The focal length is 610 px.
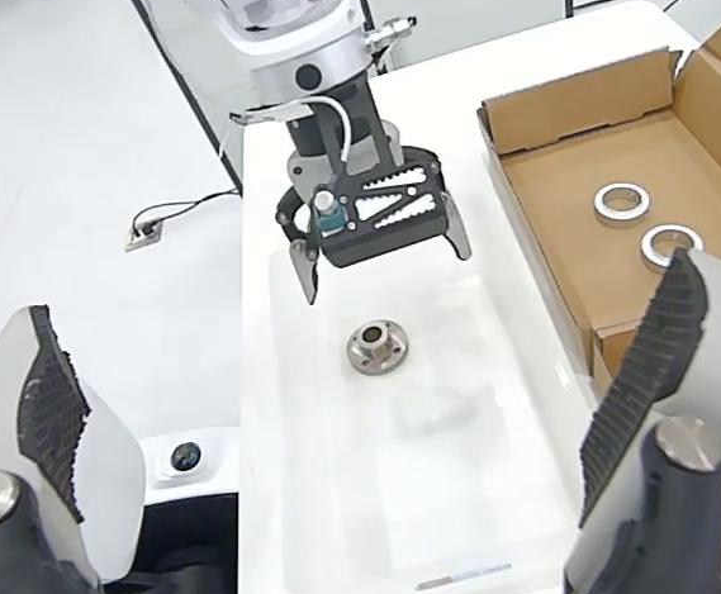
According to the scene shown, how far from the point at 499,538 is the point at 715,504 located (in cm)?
38.5

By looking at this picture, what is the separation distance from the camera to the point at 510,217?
602mm

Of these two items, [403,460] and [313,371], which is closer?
[403,460]

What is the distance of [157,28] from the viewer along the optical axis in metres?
1.044

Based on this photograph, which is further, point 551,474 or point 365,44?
point 551,474

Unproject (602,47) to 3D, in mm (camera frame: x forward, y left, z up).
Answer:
(753, -305, 320)

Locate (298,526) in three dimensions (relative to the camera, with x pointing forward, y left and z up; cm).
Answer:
(47.3, 5.1, -17.4)

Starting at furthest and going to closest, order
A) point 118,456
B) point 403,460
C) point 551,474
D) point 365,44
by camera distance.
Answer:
point 118,456
point 403,460
point 551,474
point 365,44

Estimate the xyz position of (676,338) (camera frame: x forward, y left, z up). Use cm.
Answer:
(9.0, -4.7, -0.6)

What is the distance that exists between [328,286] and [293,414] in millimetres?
145

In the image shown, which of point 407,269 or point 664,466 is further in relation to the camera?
point 407,269

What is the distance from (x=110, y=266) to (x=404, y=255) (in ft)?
4.935

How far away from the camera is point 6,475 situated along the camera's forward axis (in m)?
0.081

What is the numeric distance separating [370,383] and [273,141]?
42.5cm

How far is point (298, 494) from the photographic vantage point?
491 mm

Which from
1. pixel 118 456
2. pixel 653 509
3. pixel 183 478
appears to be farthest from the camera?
pixel 183 478

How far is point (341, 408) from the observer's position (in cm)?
53.3

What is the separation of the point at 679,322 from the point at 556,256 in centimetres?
49.8

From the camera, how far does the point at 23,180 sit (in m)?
2.407

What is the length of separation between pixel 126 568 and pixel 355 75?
453mm

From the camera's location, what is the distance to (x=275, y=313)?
0.620 m

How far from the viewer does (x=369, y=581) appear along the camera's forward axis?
17.16 inches

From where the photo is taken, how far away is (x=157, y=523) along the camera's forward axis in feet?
2.842
